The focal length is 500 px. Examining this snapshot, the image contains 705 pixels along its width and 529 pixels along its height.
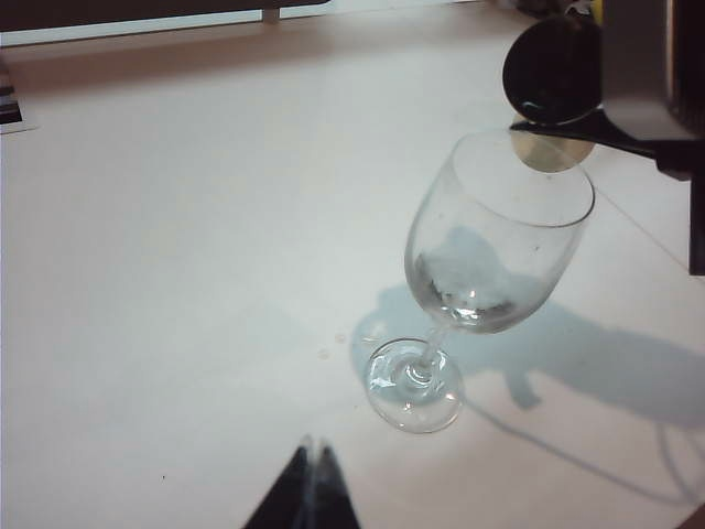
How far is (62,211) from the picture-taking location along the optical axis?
0.421 metres

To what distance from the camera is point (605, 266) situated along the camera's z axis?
1.577ft

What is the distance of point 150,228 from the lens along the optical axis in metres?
0.423

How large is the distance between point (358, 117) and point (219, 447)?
1.291ft

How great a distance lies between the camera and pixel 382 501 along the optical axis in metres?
0.314

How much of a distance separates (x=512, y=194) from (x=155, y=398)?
10.19 inches

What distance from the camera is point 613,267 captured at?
0.482m

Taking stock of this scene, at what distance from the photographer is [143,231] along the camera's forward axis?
0.420m

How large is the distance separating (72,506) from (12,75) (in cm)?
46.1

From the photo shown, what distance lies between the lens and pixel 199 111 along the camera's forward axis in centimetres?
53.5

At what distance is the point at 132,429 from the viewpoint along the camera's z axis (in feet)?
1.044

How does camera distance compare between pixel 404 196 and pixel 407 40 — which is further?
pixel 407 40

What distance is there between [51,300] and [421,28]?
62.1cm

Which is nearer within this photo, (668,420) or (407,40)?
(668,420)

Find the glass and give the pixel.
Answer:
[485,265]

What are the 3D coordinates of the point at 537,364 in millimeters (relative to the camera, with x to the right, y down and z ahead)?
(138, 78, 397)

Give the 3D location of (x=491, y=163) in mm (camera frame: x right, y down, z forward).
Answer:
(62, -49, 239)
